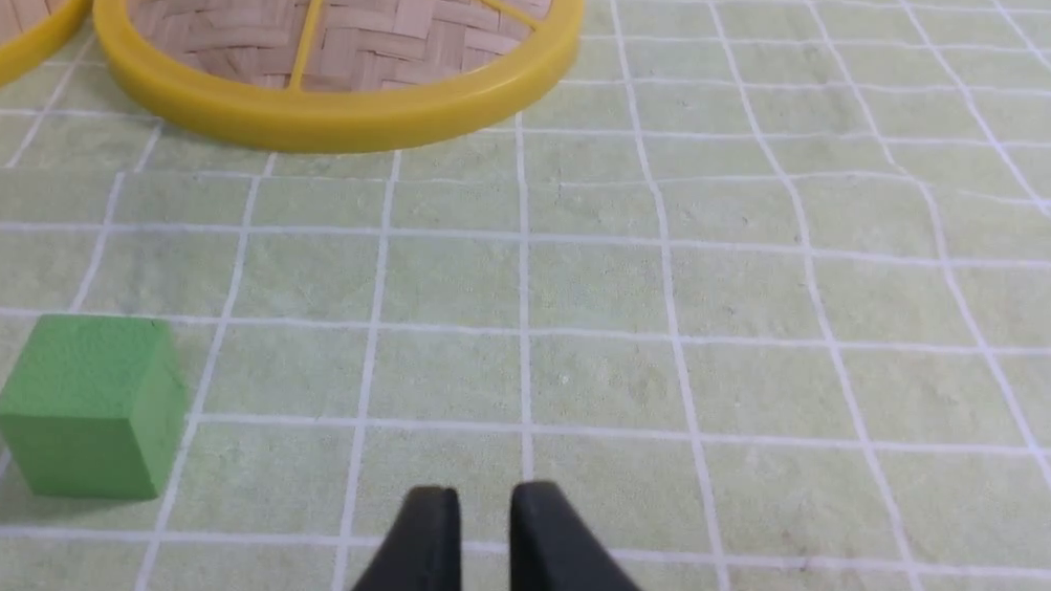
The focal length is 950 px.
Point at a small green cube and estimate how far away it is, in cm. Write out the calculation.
Location: (89, 406)
Edge pixels: (86, 497), (95, 315)
Size in pixels = sqrt((95 - 86)^2 + (497 - 315)^2) = 182 px
Physical size ≈ 4.8 cm
Distance from the camera = focal length * physical size / size in pixels = 950 * 4.8 / 182 = 25.1 cm
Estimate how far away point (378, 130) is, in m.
0.367
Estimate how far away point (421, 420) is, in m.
0.276
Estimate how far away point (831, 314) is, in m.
0.309
